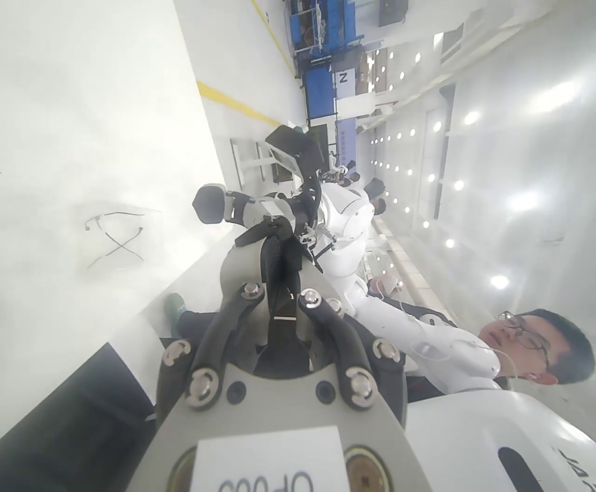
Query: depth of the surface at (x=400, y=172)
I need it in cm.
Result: 648.6 centimeters
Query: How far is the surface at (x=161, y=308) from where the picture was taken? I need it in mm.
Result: 1175 millimeters
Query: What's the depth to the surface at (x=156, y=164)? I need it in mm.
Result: 396 millimeters
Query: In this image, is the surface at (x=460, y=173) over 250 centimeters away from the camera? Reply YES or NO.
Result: YES
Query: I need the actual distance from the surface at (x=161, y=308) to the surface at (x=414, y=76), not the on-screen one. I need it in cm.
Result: 773.2 centimeters
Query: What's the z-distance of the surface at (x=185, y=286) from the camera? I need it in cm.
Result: 136.5 centimeters
